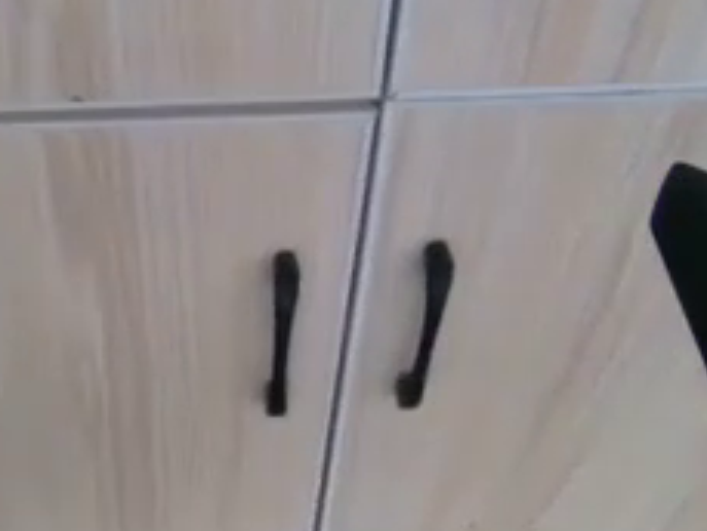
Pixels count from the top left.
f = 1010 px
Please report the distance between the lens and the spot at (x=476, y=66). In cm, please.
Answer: I'd estimate 44.9 cm.
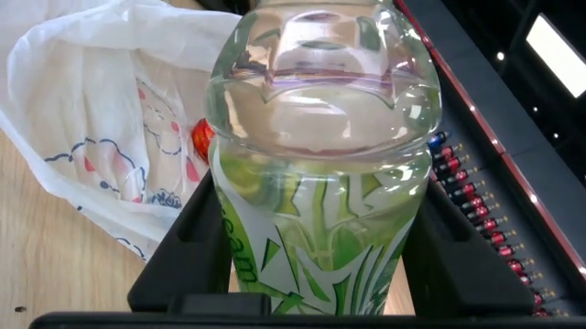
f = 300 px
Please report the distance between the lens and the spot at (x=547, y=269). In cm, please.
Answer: I'd estimate 183.9 cm.
